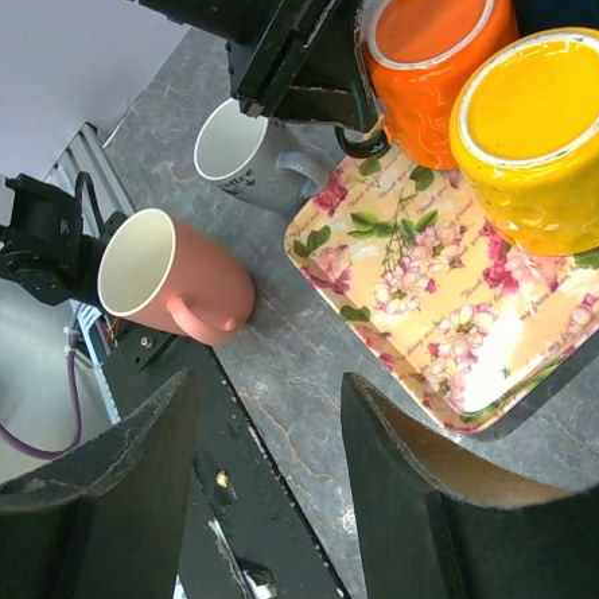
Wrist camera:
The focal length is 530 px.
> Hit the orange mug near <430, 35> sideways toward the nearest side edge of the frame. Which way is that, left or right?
right
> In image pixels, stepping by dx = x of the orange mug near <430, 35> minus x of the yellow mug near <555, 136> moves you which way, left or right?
left
